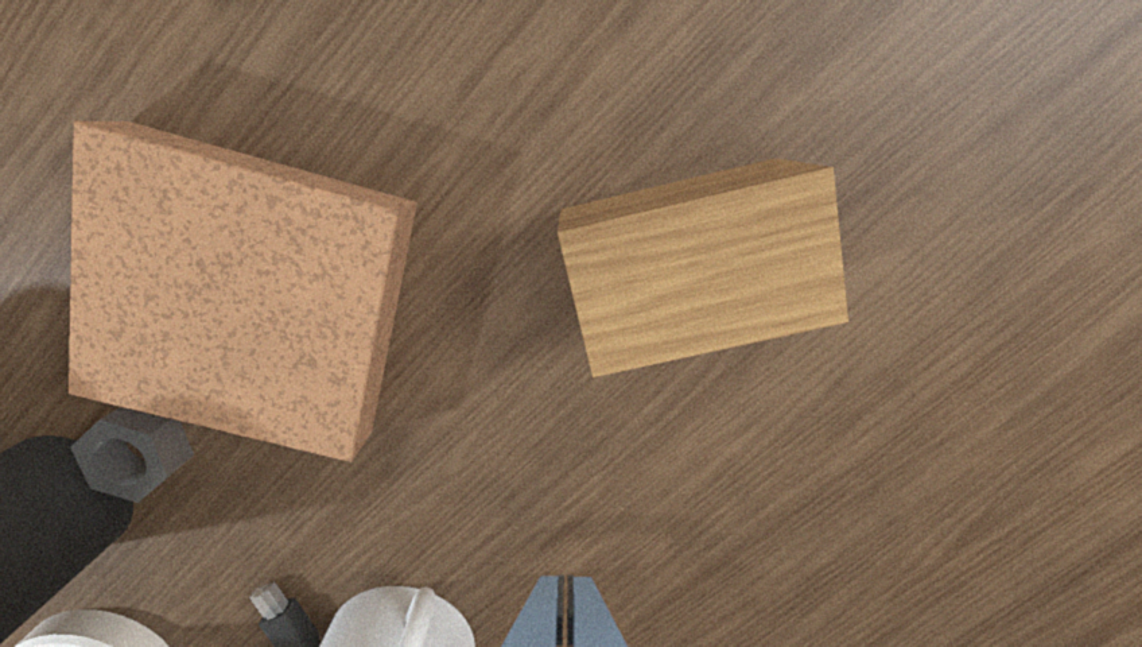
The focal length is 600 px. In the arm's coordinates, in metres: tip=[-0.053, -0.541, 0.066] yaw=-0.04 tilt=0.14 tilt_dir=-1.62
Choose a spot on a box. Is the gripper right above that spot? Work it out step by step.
Box: at (230, 289)
Spot straight below the gripper: (569, 373)
Gap right in the image ~ -0.137 m
Gap up in the image ~ 0.048 m
Image right, in the arm's axes = (cos(yaw), sin(yaw)) = (cos(-0.04), sin(-0.04)) = (0.999, -0.040)
Image up, in the arm's axes = (-sin(yaw), cos(yaw)) = (0.040, 0.999)
Move = gap right * image right + gap up * image up = -0.137 * (0.999, -0.040) + 0.048 * (0.040, 0.999) = (-0.135, 0.053) m
New position = tip + move = (-0.053, -0.541) + (-0.135, 0.053) = (-0.188, -0.488) m
Length of the move = sqrt((-0.135)**2 + 0.053**2) = 0.145 m
Lined up (within 0.02 m)? 0.145 >= 0.02, so no
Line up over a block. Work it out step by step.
Block: at (704, 263)
Spot straight below the gripper: (569, 373)
Gap right in the image ~ 0.045 m
Gap up in the image ~ 0.068 m
Image right, in the arm's axes = (cos(yaw), sin(yaw)) = (cos(-0.04), sin(-0.04)) = (0.999, -0.040)
Image up, in the arm's axes = (-sin(yaw), cos(yaw)) = (0.040, 0.999)
Move = gap right * image right + gap up * image up = 0.045 * (0.999, -0.040) + 0.068 * (0.040, 0.999) = (0.048, 0.066) m
New position = tip + move = (-0.053, -0.541) + (0.048, 0.066) = (-0.005, -0.475) m
Length of the move = sqrt(0.048**2 + 0.066**2) = 0.082 m
Lined up to begin with (within 0.02 m)? 0.082 >= 0.02, so no
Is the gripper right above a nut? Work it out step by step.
Nut: at (120, 463)
Spot straight below the gripper: (569, 373)
Gap right in the image ~ -0.217 m
Gap up in the image ~ -0.047 m
Image right, in the arm's axes = (cos(yaw), sin(yaw)) = (cos(-0.04), sin(-0.04)) = (0.999, -0.040)
Image up, in the arm's axes = (-sin(yaw), cos(yaw)) = (0.040, 0.999)
Move = gap right * image right + gap up * image up = -0.217 * (0.999, -0.040) + (-0.047) * (0.040, 0.999) = (-0.219, -0.038) m
New position = tip + move = (-0.053, -0.541) + (-0.219, -0.038) = (-0.272, -0.579) m
Length of the move = sqrt((-0.219)**2 + (-0.038)**2) = 0.222 m
Lined up (within 0.02 m)? 0.222 >= 0.02, so no
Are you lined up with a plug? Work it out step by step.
Plug: at (283, 619)
Spot straight below the gripper: (569, 373)
Gap right in the image ~ -0.148 m
Gap up in the image ~ -0.136 m
Image right, in the arm's axes = (cos(yaw), sin(yaw)) = (cos(-0.04), sin(-0.04)) = (0.999, -0.040)
Image up, in the arm's axes = (-sin(yaw), cos(yaw)) = (0.040, 0.999)
Move = gap right * image right + gap up * image up = -0.148 * (0.999, -0.040) + (-0.136) * (0.040, 0.999) = (-0.153, -0.130) m
New position = tip + move = (-0.053, -0.541) + (-0.153, -0.130) = (-0.206, -0.671) m
Length of the move = sqrt((-0.153)**2 + (-0.130)**2) = 0.201 m
Lined up (within 0.02 m)? 0.201 >= 0.02, so no
